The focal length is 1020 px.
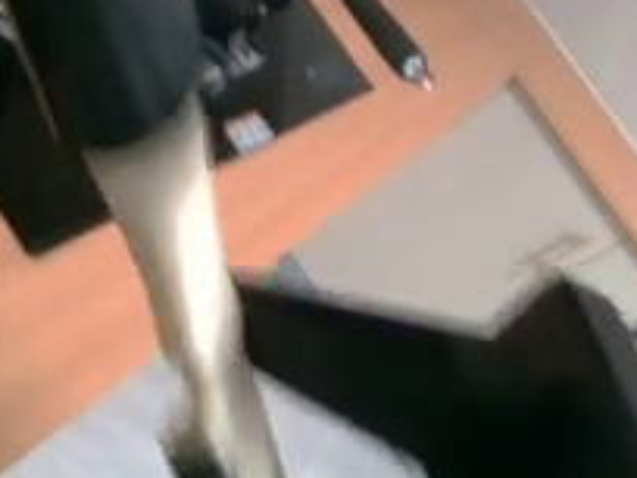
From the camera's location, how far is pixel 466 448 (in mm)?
200

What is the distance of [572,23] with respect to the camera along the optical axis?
6.323 ft

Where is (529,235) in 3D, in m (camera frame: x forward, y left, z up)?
(1.756, -0.353, 0.011)

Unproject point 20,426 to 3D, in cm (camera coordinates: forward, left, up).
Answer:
(54.5, 16.3, -10.1)

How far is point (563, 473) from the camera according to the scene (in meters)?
0.187

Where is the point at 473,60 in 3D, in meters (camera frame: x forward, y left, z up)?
(1.534, -0.231, 0.273)

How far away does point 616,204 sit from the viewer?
170.2cm

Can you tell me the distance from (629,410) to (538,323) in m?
0.029

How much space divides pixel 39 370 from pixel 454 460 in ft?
1.396

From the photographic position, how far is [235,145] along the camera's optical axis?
852 mm

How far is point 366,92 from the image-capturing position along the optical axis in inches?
45.88

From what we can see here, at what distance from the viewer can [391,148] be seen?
1141mm

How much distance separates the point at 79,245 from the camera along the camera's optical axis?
0.664 m

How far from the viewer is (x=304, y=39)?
1.109m
